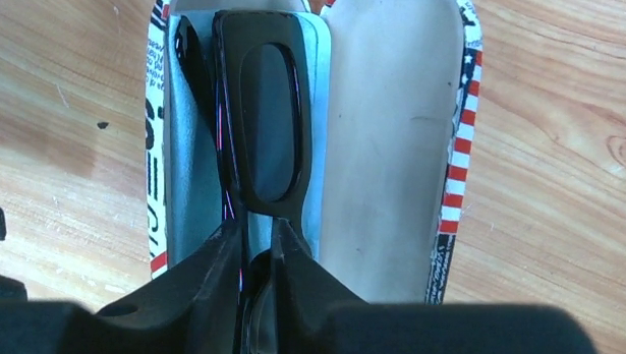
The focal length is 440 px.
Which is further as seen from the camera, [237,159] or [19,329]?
[237,159]

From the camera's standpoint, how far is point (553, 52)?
167mm

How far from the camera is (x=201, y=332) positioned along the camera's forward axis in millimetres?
72

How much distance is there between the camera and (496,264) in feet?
0.634

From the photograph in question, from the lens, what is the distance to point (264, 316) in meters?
0.144

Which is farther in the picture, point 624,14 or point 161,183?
point 624,14

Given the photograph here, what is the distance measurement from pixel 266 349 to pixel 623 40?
167 millimetres

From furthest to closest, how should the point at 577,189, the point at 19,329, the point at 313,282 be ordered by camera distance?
the point at 577,189 → the point at 313,282 → the point at 19,329

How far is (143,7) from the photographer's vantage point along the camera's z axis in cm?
15.6

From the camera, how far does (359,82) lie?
6.04 inches

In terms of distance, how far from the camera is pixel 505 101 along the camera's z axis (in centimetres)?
17.2

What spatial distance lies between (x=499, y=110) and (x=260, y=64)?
0.312ft

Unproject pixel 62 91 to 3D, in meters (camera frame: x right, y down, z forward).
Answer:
(-0.100, -0.034, 0.165)

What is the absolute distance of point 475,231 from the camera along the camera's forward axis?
0.188 meters

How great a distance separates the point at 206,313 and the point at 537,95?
15.1 cm

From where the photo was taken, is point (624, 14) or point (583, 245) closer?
point (624, 14)

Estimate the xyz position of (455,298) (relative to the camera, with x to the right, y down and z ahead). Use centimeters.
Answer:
(6.2, 5.3, 19.8)

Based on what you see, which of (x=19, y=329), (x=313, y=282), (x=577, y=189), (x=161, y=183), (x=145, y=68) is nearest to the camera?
(x=19, y=329)

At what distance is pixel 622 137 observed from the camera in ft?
0.582

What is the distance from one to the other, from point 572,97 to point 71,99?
0.193 meters

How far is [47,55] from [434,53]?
0.468ft

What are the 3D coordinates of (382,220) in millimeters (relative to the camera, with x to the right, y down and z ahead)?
(23, 15, 152)

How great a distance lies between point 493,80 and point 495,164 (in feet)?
0.108
